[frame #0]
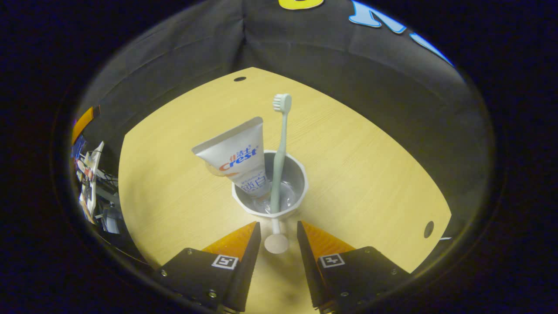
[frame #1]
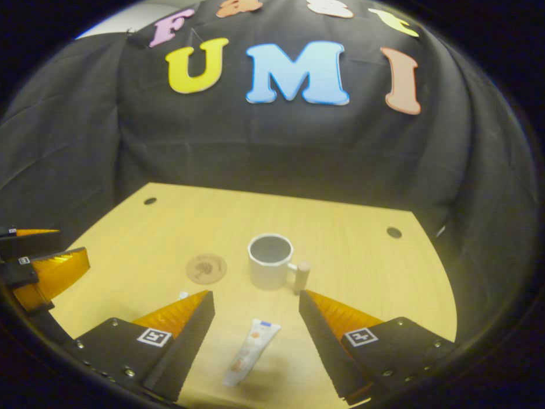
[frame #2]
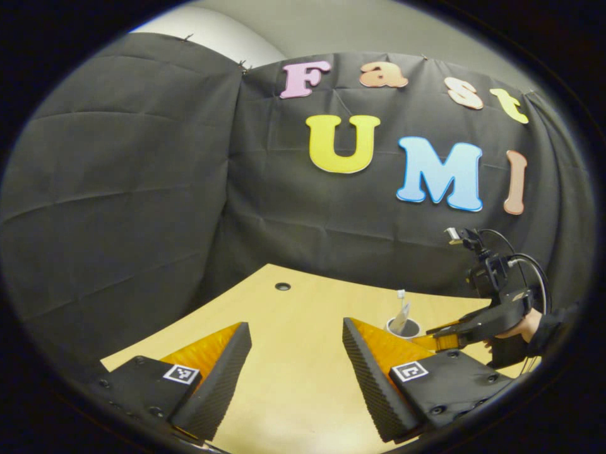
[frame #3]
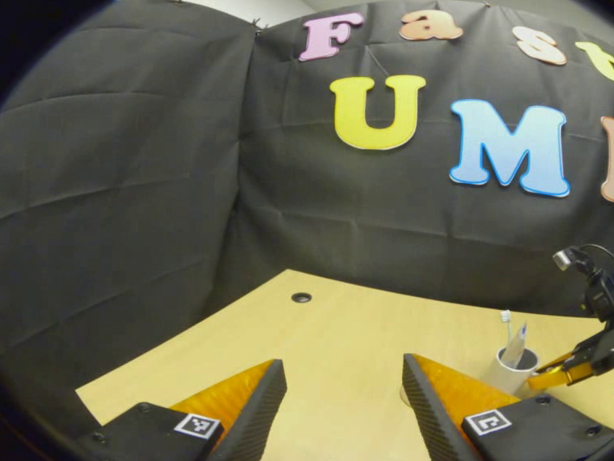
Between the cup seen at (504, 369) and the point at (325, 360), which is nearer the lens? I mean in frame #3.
the cup seen at (504, 369)
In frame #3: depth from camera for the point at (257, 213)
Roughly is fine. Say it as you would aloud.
one thousand one hundred thirty-three millimetres
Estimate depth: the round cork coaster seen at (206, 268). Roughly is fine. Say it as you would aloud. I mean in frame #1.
three hundred forty-four millimetres
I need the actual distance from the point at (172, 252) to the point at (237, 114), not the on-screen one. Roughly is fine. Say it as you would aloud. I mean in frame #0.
three hundred ninety-three millimetres
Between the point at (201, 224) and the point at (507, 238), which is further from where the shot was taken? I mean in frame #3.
the point at (201, 224)
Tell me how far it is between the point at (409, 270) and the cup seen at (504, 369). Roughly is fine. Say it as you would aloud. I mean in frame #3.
five hundred seventy-nine millimetres
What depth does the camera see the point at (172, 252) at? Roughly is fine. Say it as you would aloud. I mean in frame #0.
one hundred seventy-six millimetres
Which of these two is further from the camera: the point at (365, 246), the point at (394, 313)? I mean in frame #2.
the point at (365, 246)
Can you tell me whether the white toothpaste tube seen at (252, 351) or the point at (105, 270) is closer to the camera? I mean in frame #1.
the white toothpaste tube seen at (252, 351)
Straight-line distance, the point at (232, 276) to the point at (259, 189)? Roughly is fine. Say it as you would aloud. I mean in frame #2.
six hundred sixty millimetres
